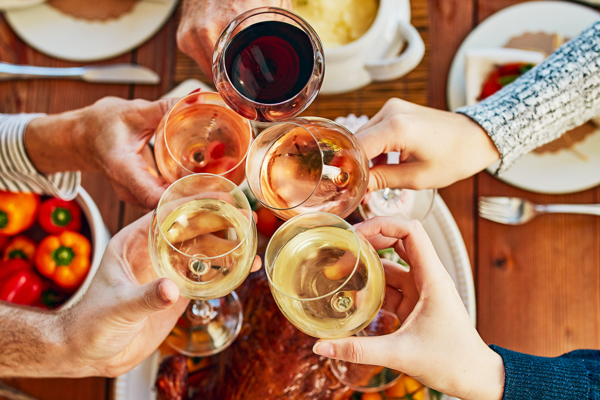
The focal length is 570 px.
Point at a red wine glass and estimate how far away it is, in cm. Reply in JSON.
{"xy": [269, 65], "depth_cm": 47.4}
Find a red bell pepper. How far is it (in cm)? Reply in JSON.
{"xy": [59, 216], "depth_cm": 67.6}
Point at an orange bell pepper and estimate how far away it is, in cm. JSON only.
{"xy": [64, 258], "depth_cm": 65.1}
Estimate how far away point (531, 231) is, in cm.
67.0
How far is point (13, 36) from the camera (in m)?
0.729
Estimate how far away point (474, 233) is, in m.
0.673
